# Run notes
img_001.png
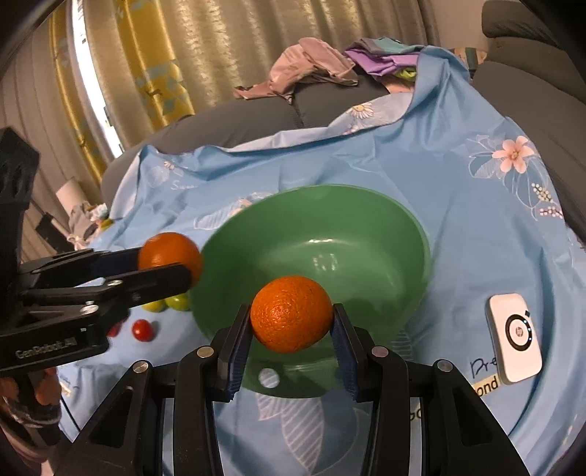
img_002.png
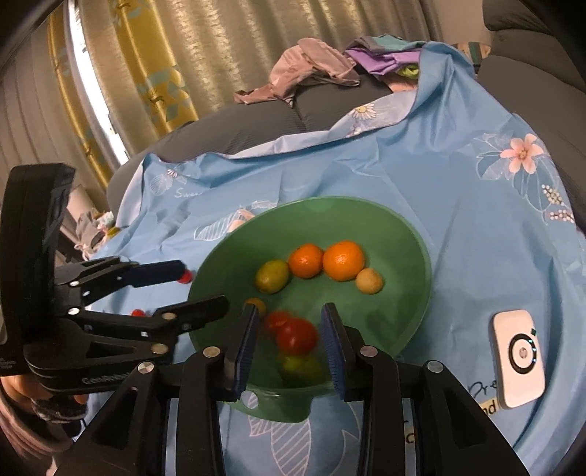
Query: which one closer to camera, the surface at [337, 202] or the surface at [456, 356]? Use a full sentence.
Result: Of the surface at [337, 202] and the surface at [456, 356], the shallower in depth is the surface at [456, 356].
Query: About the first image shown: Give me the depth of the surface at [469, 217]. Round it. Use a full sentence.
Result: Relative to the camera, the surface at [469, 217] sits at a depth of 26 centimetres.
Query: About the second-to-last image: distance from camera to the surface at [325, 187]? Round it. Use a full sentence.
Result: In camera coordinates, the surface at [325, 187] has a depth of 25 centimetres.
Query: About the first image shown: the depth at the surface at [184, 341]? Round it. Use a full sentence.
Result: The surface at [184, 341] is at a depth of 23 centimetres.
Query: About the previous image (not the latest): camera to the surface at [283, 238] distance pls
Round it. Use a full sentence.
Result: Looking through the camera, the surface at [283, 238] is about 28 centimetres away.
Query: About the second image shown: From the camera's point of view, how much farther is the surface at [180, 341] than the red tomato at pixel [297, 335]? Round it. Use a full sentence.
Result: Seen from the camera, the surface at [180, 341] lies further off than the red tomato at pixel [297, 335] by about 8 centimetres.
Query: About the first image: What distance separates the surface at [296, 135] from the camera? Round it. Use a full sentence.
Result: The surface at [296, 135] lies at roughly 53 centimetres from the camera.
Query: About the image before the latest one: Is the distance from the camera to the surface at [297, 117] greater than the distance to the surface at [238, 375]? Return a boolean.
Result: true
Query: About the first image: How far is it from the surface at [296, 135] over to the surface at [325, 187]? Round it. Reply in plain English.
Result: Straight-line distance, the surface at [296, 135] to the surface at [325, 187]: 36 centimetres.
